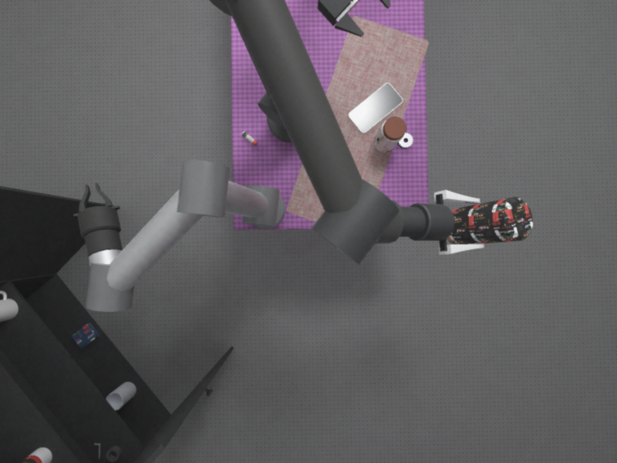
Q: How far into the scene is the jar at (389,134), counting from the camera? Tell me briefly.
A: About 88.9cm from the camera.
Q: Along the viewing direction, how far away is the phone at (375,108)? Tell me briefly.
A: Around 101.7cm.
Q: For my depth test, please say which of pixel (301,373) and pixel (355,175) is the farther object. Tell me briefly.
A: The more distant is pixel (301,373).
Q: How far into the scene is pixel (602,307), counting from the camera? Tell me briefly.
A: 163.7cm from the camera.
